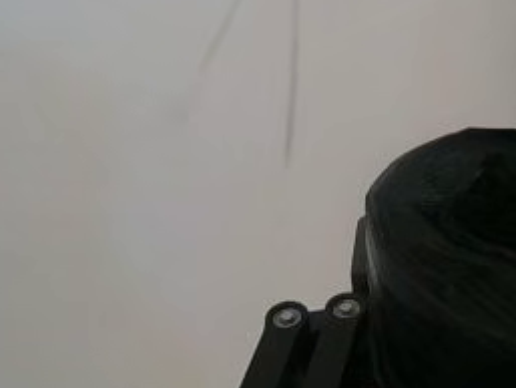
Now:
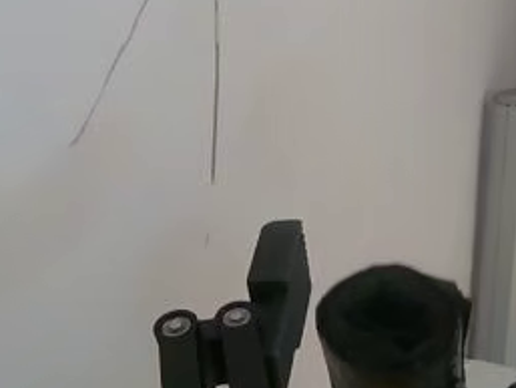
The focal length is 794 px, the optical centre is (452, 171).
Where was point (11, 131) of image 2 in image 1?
[126, 104]
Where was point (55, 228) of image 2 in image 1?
[155, 194]
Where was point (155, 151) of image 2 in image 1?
[239, 133]
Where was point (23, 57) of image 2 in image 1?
[139, 40]
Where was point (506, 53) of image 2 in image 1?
out of view
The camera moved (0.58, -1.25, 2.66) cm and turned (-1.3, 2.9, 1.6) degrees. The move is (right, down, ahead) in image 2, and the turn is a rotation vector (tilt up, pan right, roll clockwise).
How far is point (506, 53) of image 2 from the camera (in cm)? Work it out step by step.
Match in image 1: out of view, so can't triangulate
Depth ~ 89.2 cm
